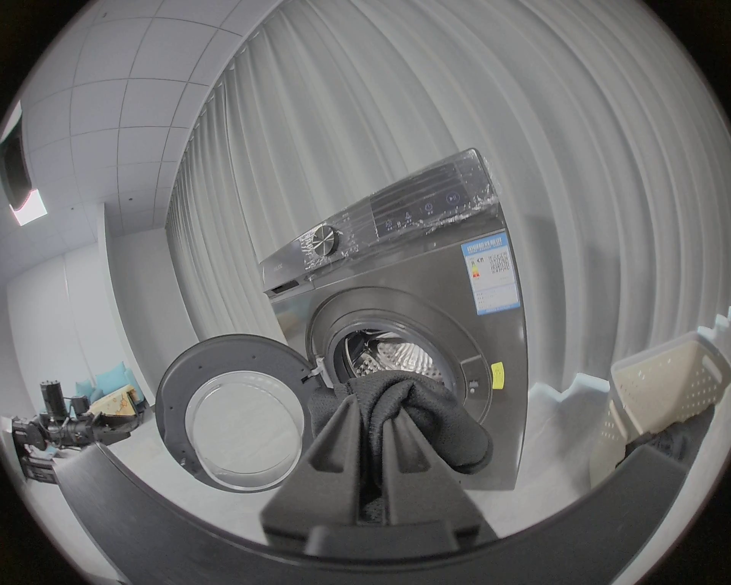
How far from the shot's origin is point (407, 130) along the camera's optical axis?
627 millimetres

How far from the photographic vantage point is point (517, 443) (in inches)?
11.65

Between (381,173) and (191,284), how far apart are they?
3010mm

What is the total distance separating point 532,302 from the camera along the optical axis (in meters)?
0.614

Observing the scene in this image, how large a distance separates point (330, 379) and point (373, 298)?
30.8 centimetres

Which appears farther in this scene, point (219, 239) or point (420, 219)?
point (219, 239)

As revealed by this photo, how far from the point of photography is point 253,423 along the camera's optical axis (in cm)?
40.0

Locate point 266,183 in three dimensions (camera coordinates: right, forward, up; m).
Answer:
(-0.577, 0.981, 0.630)

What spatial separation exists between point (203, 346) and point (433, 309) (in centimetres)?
50.2

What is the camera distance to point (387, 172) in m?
0.790

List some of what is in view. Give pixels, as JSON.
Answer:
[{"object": "black garment", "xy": [410, 410]}, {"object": "basket", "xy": [664, 381]}]

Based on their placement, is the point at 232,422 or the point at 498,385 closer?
the point at 498,385

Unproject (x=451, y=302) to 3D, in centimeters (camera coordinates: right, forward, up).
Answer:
(13.8, 30.4, -1.8)

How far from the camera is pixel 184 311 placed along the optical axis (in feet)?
9.150

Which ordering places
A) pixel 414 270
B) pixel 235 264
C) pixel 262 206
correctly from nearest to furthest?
1. pixel 414 270
2. pixel 262 206
3. pixel 235 264

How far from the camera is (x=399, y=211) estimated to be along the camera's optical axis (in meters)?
0.299

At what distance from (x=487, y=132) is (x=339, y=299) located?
0.767 meters

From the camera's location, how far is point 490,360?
29.5cm
